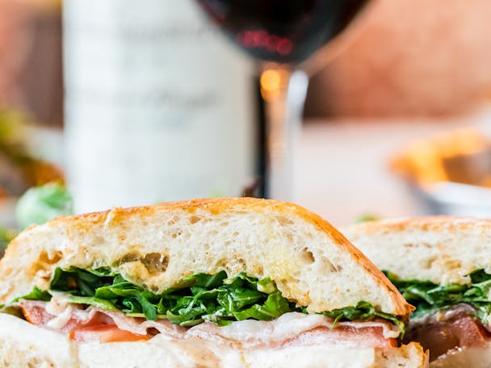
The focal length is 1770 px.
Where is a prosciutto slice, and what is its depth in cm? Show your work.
Location: (210, 332)
Opposite edges: (24, 315), (396, 338)
Apparent size = sqrt((396 - 24)^2 + (338 - 315)^2) = 373 px
Actual size ≈ 10.1 cm
Depth = focal length * actual size / apparent size = 1770 * 10.1 / 373 = 47.9 cm
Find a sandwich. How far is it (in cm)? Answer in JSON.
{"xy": [190, 319], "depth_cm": 48.2}
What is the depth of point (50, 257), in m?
0.49
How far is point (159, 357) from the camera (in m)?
0.48
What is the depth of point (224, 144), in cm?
70.1
